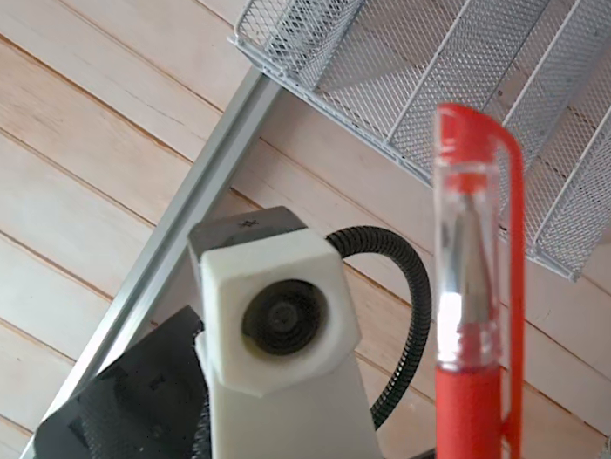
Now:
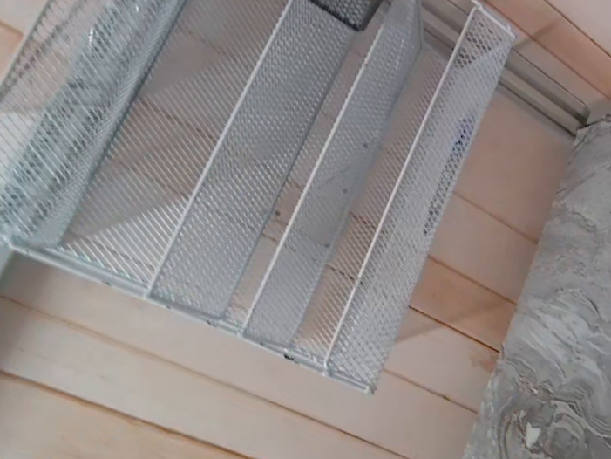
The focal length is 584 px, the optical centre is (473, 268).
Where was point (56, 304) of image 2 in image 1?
[301, 153]
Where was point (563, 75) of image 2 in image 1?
out of view
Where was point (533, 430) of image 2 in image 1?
out of view
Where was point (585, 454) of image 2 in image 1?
out of view
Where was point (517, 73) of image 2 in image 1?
out of view
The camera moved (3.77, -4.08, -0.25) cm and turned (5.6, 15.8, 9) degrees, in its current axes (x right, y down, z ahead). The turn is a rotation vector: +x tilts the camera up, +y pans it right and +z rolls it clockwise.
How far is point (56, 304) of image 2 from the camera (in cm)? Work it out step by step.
In image 1: (301, 153)
Lens distortion: small, but non-square pixels can throw off triangulation
Depth by eye ≈ 49.0 cm
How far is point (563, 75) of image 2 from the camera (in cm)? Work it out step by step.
In image 1: out of view, so can't triangulate
Depth by eye ≈ 63.5 cm
